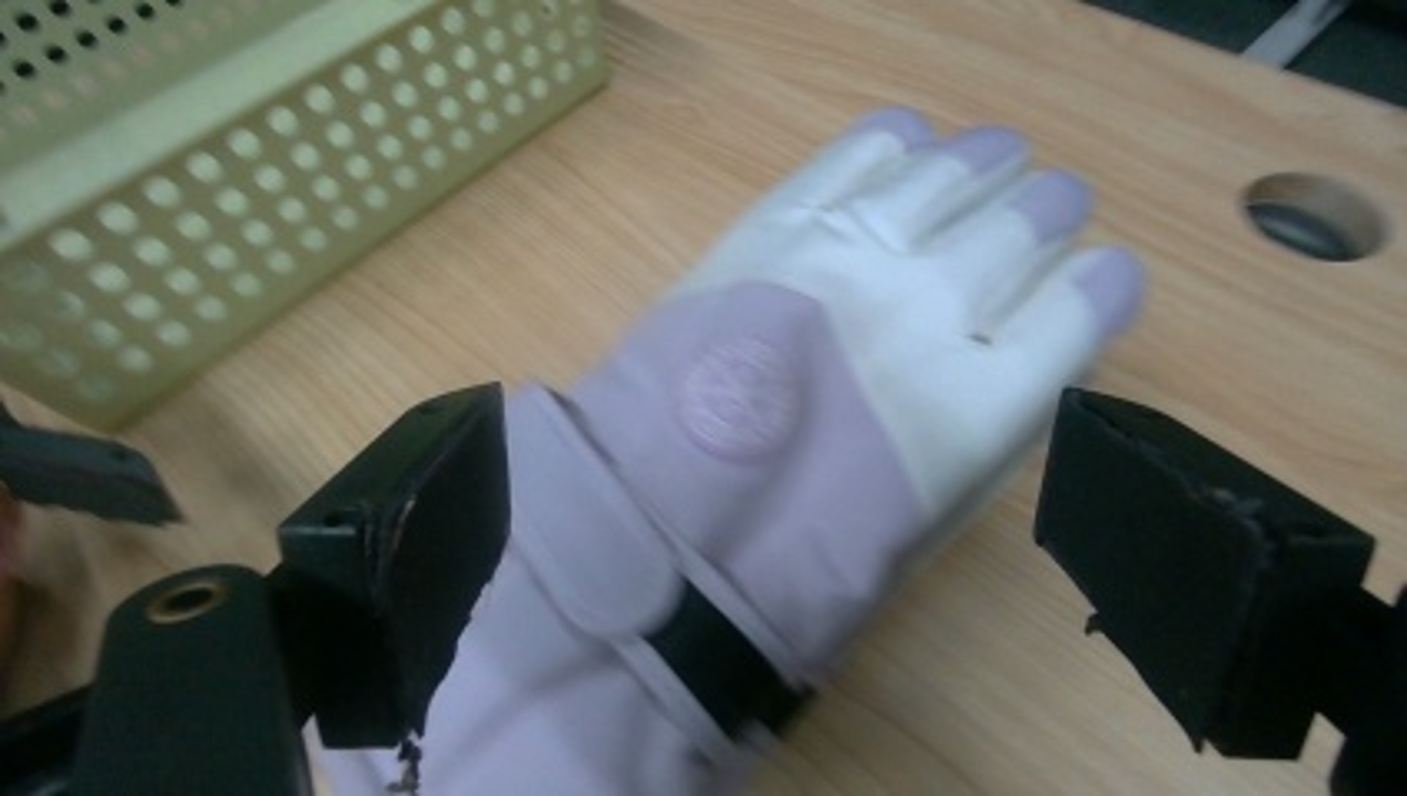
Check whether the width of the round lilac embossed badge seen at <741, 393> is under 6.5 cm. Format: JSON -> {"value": true}
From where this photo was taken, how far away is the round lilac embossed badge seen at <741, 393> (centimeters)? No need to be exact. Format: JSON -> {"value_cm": 16}
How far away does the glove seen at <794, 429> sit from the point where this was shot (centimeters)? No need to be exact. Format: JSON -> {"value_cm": 16}
